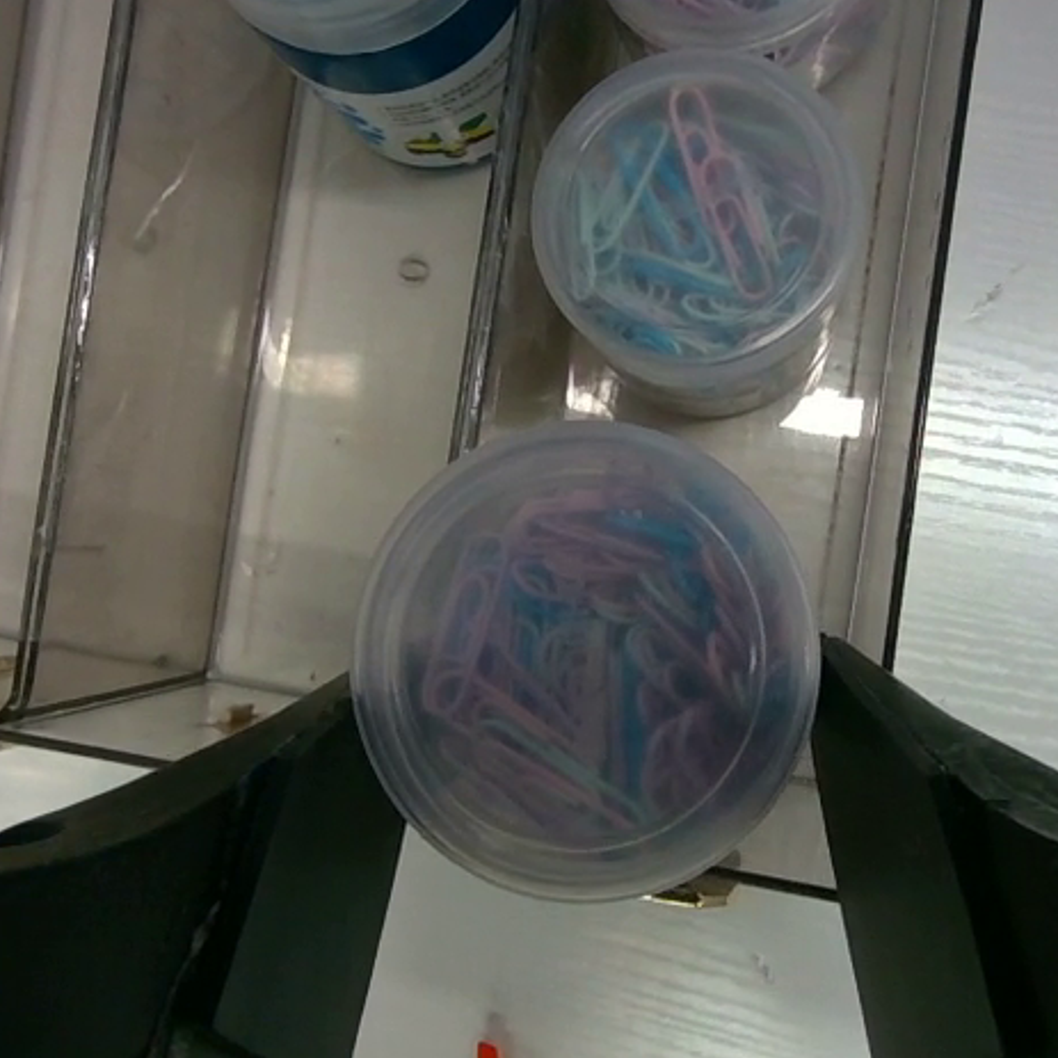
i need the depth for the paper-clip jar at (586, 661) ~0.114 metres
the paper-clip jar at (586, 661) how wide ~0.059 metres
Depth-wise, the blue-labelled jar at (394, 67) or the orange marker at (487, 1054): which comes first? the blue-labelled jar
